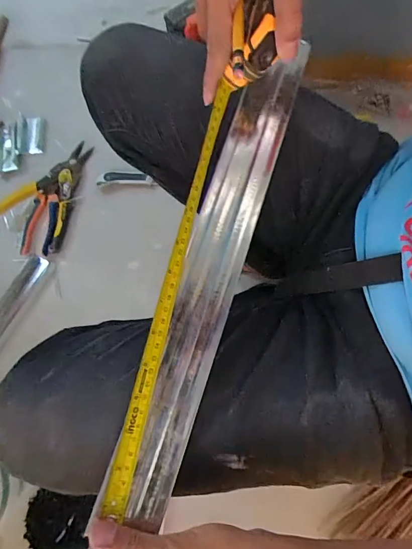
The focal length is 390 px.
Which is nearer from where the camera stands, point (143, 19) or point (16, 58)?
point (16, 58)

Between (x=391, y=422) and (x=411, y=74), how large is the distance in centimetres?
71.4

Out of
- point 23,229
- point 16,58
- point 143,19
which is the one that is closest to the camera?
point 23,229

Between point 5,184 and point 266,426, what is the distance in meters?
0.71

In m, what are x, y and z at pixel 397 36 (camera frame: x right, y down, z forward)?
(0.342, -0.427, 0.693)

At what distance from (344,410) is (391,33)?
67.8 cm

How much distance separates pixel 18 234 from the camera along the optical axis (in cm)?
74.7

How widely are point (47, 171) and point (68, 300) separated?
265 mm

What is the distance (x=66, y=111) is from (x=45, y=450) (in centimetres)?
76.3

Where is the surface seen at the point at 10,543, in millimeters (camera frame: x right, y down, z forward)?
(-281, 387, 557)

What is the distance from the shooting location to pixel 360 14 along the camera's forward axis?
2.082 ft

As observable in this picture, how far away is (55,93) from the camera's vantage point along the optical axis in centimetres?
84.5

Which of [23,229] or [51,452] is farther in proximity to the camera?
[23,229]

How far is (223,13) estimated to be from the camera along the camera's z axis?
30.9 cm

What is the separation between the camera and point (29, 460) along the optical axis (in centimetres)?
29.9

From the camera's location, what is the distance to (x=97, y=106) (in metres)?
0.41

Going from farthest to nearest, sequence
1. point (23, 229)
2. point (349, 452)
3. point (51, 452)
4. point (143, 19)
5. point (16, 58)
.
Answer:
point (143, 19)
point (16, 58)
point (23, 229)
point (349, 452)
point (51, 452)

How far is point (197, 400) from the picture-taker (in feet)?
1.02

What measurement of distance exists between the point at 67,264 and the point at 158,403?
50.6 centimetres

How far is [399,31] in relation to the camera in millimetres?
682

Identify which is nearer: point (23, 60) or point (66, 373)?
point (66, 373)

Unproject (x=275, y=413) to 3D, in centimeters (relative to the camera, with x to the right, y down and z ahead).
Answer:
(6.0, 12.0, 33.2)

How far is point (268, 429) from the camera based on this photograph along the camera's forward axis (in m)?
0.33
